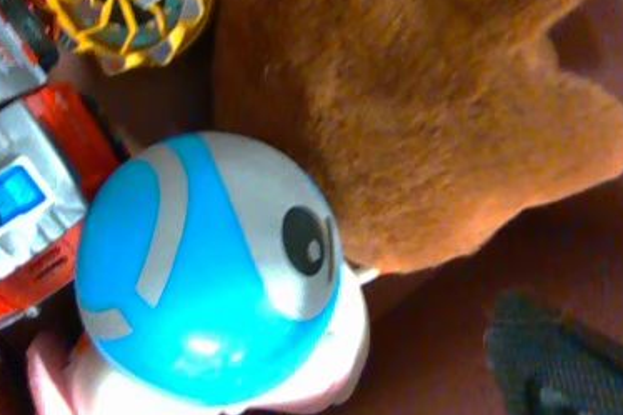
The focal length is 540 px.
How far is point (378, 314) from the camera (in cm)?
20.6
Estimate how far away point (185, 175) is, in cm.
11.2
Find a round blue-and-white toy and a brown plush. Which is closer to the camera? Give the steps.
Round blue-and-white toy: pixel (210, 262), depth ≈ 10.4 cm
Brown plush: pixel (387, 72), depth ≈ 13.0 cm
Depths: 10.4 < 13.0
Answer: round blue-and-white toy
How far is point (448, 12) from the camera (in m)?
0.13
